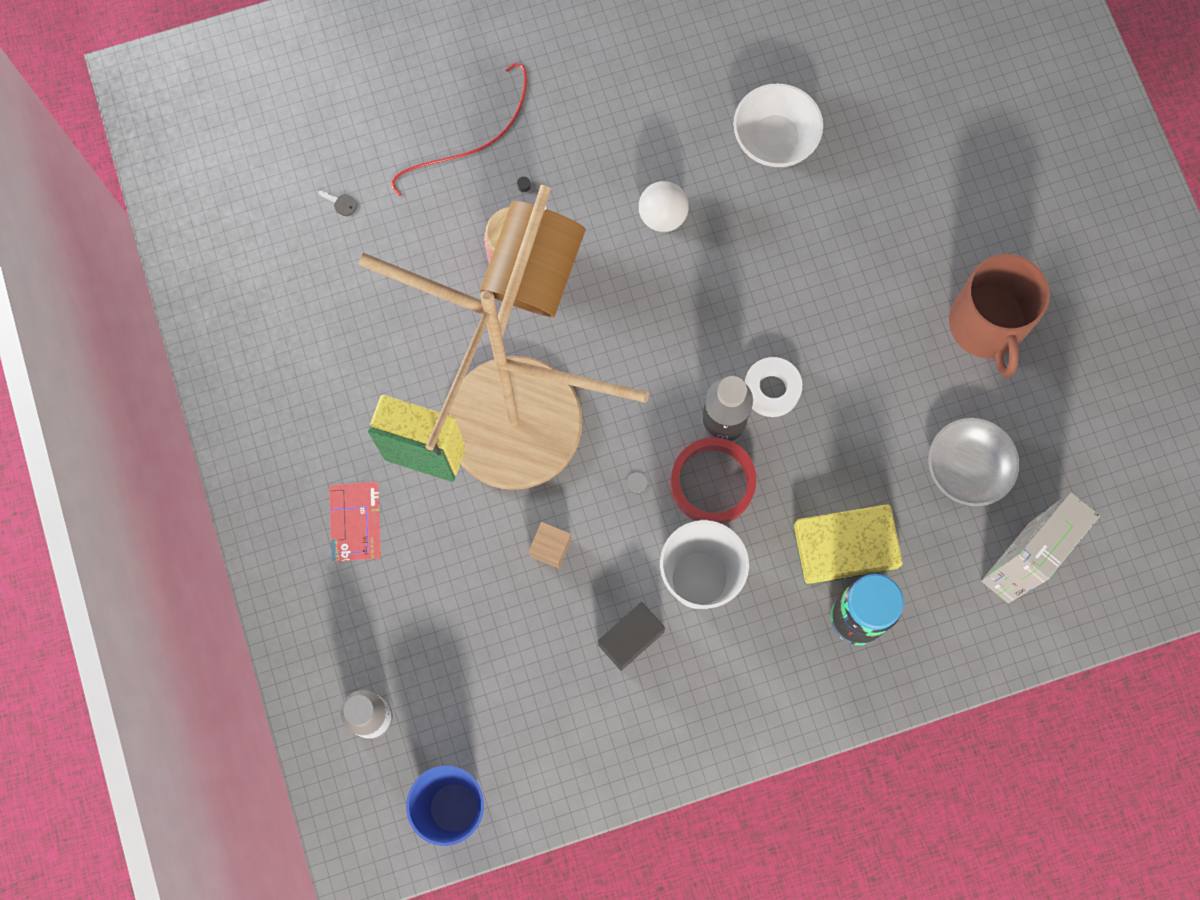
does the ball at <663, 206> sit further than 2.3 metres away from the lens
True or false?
False
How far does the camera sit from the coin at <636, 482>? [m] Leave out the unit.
1.77
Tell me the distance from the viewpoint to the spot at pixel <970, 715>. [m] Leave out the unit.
2.36
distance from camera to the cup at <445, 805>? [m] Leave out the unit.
1.69
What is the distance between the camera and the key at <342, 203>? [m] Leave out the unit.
1.85
